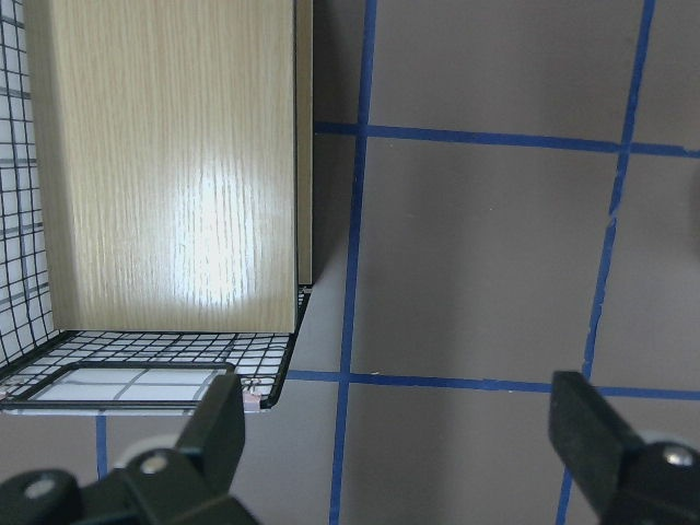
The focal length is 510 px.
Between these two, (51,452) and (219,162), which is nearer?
(219,162)

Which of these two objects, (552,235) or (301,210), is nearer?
(301,210)

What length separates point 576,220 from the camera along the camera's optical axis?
477mm

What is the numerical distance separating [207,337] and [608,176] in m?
0.39

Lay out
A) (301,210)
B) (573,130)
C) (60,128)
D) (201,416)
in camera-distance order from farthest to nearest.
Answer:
(573,130) → (301,210) → (60,128) → (201,416)

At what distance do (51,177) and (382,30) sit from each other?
0.30 metres

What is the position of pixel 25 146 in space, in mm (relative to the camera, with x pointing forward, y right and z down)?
(395, -255, -93)

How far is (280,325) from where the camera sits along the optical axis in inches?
16.26

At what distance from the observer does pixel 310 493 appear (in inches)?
19.94

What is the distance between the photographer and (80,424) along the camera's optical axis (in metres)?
0.49

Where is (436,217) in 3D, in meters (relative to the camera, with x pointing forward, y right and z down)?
(0.475, 0.079, -0.044)

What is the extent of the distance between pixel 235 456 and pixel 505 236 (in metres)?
0.40

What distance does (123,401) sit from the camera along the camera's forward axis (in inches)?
12.07

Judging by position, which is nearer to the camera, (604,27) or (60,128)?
(60,128)

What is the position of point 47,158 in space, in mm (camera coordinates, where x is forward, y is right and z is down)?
(376, -227, -79)

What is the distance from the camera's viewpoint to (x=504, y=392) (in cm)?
49.7

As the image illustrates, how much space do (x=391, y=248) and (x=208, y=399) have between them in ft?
1.20

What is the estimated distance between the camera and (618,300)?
488mm

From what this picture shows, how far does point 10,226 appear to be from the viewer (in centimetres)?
39.0

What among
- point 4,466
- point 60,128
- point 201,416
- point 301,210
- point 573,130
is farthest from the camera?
point 4,466

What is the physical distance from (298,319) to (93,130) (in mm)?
210

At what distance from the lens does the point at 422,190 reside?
0.47 m

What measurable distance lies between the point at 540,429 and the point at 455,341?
0.409 ft
